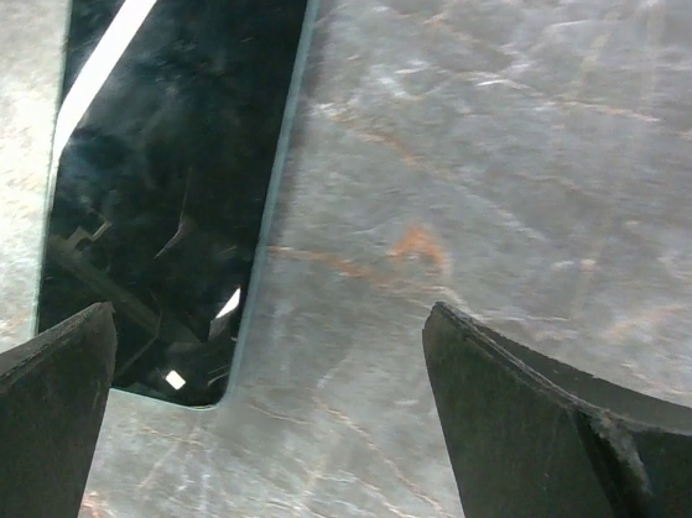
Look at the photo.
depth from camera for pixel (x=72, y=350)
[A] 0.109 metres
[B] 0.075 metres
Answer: A
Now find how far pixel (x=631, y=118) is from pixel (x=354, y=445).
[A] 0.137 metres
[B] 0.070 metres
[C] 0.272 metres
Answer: A
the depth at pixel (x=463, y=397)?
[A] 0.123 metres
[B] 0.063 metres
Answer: A
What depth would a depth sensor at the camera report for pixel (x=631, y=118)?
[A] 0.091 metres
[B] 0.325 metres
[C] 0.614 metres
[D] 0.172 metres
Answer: D
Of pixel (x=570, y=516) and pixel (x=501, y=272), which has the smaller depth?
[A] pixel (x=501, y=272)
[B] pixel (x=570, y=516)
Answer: B
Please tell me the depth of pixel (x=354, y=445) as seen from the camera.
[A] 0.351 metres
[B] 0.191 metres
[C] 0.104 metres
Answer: B
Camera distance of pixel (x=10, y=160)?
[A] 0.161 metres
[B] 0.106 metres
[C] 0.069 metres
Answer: A
